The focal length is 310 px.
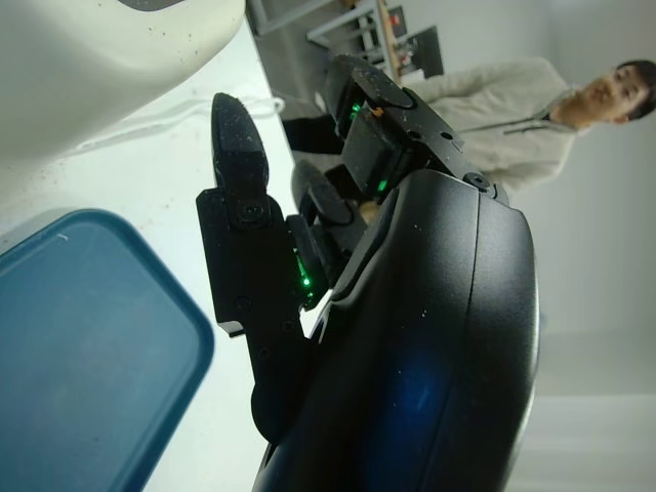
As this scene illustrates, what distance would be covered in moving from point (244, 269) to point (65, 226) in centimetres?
18.0

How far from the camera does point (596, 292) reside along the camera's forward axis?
3.109m

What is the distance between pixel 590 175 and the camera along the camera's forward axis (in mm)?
2933

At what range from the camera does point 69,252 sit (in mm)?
193

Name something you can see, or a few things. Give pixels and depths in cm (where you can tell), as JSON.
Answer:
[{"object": "blue tray", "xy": [83, 350], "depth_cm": 19.2}, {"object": "person", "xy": [513, 92]}]

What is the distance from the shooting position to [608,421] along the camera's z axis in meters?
3.102

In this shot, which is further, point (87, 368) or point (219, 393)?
point (219, 393)

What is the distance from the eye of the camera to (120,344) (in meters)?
0.213

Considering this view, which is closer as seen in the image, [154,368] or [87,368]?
[87,368]

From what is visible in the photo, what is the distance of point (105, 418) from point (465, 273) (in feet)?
0.784

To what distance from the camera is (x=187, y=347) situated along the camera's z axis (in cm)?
25.9

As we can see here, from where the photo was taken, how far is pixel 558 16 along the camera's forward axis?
2.961 m

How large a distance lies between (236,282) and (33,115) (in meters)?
0.073

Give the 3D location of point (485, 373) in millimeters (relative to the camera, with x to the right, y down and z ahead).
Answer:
(32, 25, 58)

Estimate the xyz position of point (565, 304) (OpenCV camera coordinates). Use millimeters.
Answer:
(2608, 675, 3210)

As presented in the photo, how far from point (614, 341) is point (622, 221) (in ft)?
4.112

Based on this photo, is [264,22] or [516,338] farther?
[264,22]

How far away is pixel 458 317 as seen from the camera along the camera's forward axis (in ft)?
0.200
